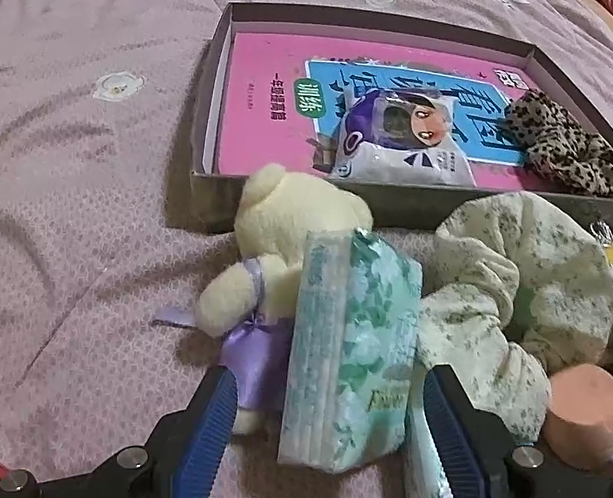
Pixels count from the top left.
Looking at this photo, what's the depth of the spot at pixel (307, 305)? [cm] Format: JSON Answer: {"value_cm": 13.1}
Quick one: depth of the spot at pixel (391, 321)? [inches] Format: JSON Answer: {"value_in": 5.1}
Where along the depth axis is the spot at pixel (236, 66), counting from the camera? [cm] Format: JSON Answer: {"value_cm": 29.1}
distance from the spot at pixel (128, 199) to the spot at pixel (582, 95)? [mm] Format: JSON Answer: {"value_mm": 361}
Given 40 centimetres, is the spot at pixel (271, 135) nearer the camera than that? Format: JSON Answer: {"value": true}
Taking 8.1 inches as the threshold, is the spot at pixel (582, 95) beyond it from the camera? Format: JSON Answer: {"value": true}
